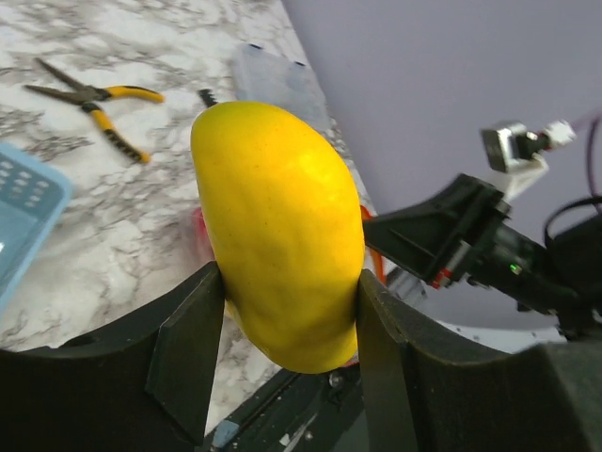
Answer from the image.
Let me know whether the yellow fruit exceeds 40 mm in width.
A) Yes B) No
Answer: A) Yes
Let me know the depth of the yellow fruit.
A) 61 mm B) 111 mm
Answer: B) 111 mm
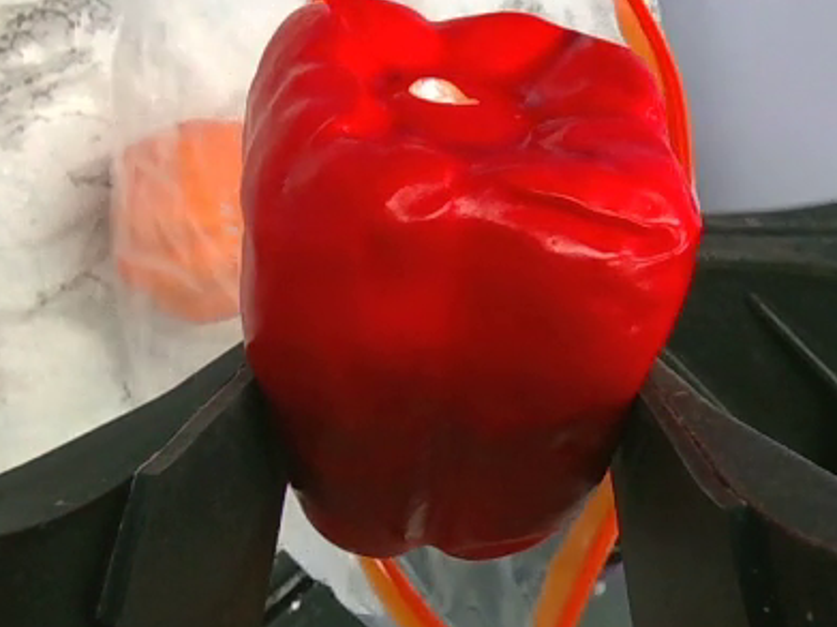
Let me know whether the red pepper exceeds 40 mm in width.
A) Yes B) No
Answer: A) Yes
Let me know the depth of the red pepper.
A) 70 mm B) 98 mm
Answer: B) 98 mm
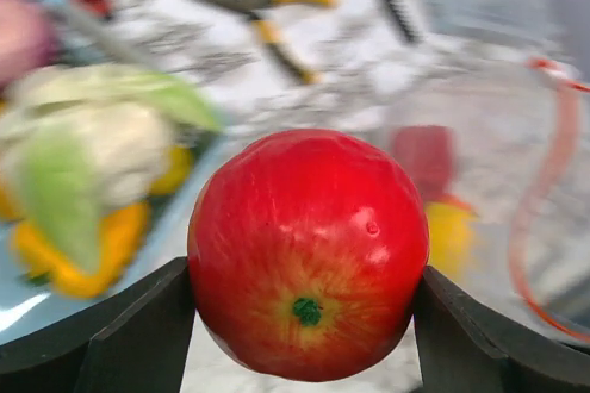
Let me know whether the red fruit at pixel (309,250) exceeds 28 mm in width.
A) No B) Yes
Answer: B) Yes
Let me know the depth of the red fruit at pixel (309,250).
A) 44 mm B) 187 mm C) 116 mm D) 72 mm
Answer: C) 116 mm
